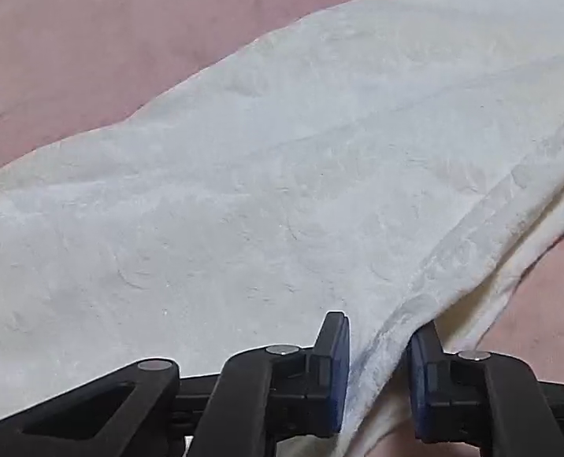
Input: Where along the depth axis is pixel x=61, y=201, counting from the camera?
[A] 12 centimeters [B] 22 centimeters
Output: B
Input: How far apart are pixel x=49, y=197 and pixel x=64, y=326 in real space, point to point?
[A] 6 centimeters [B] 11 centimeters
Output: A
Input: What distance is there between pixel x=262, y=212 and pixel x=61, y=201?
[A] 8 centimeters [B] 14 centimeters
Output: A
Input: Say the depth of pixel x=262, y=212.
[A] 14 centimeters [B] 20 centimeters [C] 9 centimeters [D] 6 centimeters
Output: B
Input: From the camera, how far is pixel x=513, y=245?
[A] 18 centimeters [B] 30 centimeters
Output: A
Input: distance from camera to pixel x=380, y=53?
[A] 17 centimeters [B] 27 centimeters
Output: B
